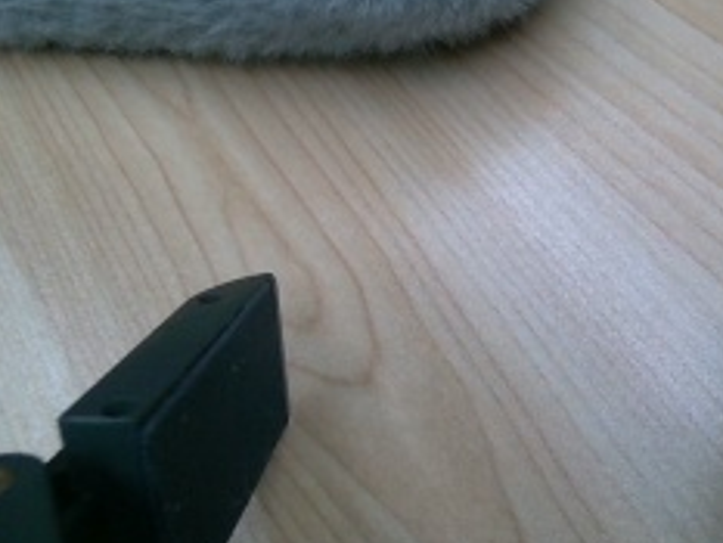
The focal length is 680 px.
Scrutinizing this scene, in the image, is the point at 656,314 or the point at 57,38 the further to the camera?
the point at 57,38

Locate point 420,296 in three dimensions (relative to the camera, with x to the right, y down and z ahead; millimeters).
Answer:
(10, 4, 112)

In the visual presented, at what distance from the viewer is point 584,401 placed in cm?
10.0

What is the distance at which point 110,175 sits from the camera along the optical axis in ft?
0.44

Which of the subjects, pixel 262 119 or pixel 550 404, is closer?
pixel 550 404

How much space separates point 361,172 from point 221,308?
5.2 cm

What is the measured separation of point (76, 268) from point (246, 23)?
0.06 meters

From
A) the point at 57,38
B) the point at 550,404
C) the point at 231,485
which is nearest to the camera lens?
the point at 231,485

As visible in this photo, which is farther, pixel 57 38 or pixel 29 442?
pixel 57 38

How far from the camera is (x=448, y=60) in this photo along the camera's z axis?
0.14m

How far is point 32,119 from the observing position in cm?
14.3

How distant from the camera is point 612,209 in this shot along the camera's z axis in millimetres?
115

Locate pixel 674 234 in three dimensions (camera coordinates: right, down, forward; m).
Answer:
(0.055, -0.007, 0.111)

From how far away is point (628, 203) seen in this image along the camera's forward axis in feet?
0.38

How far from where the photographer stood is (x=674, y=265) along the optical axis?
0.11 metres

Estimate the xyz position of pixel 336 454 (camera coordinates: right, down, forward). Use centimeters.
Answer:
(-0.3, 2.7, 10.2)

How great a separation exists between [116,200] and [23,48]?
0.158 ft

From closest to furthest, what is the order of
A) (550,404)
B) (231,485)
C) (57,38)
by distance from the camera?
(231,485)
(550,404)
(57,38)

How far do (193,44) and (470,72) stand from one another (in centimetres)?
5.5

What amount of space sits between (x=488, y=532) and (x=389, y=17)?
0.09m

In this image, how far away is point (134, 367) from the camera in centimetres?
7.1

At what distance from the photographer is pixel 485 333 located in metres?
0.11
